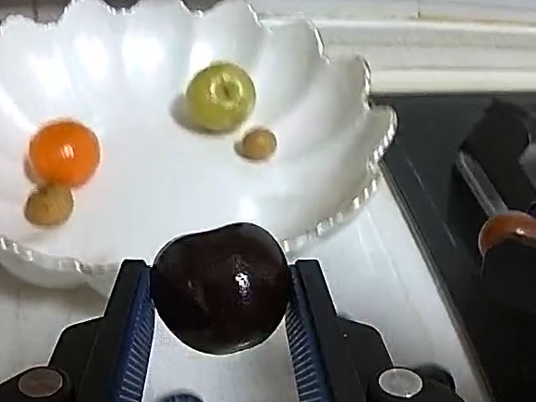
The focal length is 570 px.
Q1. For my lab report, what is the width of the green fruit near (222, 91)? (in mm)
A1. about 47 millimeters

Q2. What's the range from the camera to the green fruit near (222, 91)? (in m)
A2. about 0.381 meters

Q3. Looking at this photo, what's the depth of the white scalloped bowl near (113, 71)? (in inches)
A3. about 17.2 inches

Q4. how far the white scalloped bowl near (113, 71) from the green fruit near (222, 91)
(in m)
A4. about 0.103 meters

